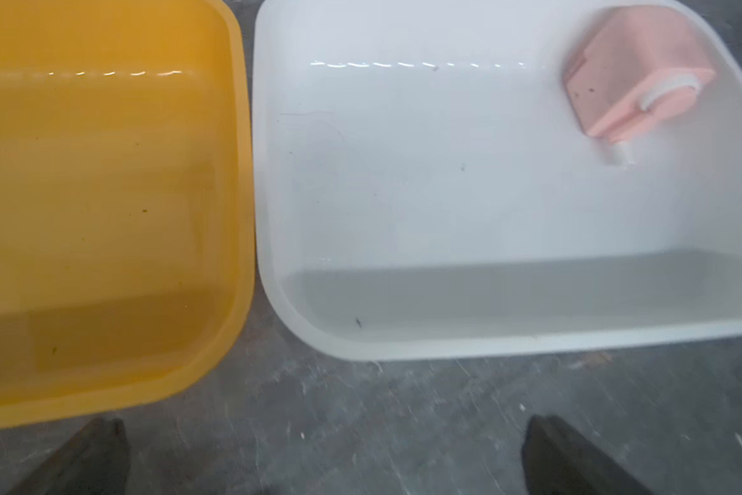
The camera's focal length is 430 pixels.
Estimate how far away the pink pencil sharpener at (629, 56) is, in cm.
30.5
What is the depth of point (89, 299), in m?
0.263
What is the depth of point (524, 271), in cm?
30.5
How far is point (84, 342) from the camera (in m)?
0.253
